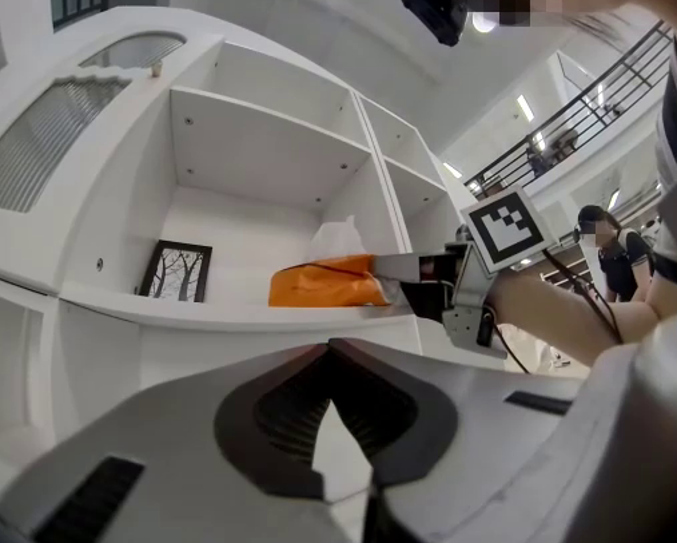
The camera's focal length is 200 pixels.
Measured from the camera, the pack at (327, 282) is 24.4 cm away.
In the depth comparison of point (442, 224) and point (267, 273), the closer one is point (267, 273).
The 3D distance between point (156, 91) and the pack at (327, 282) comes to 35.5 cm.
The photo places point (156, 91) at a depth of 14.2 cm.
The z-distance from the camera to point (334, 158) is 36.7 cm.
A straight line from point (442, 224) to point (469, 114) would be 458.1 cm long.
The segment joining point (334, 158) and point (154, 178) has a length of 33.2 cm.
In this image, the depth of point (469, 114) is roughly 303.8 cm.
